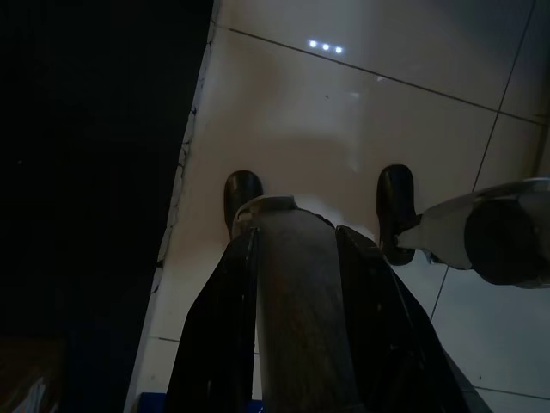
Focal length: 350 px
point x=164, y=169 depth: 0.587 metres
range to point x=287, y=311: 0.121 metres
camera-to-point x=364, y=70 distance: 0.626 metres
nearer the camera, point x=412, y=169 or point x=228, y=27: Point x=228, y=27
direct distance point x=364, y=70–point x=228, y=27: 0.250 metres
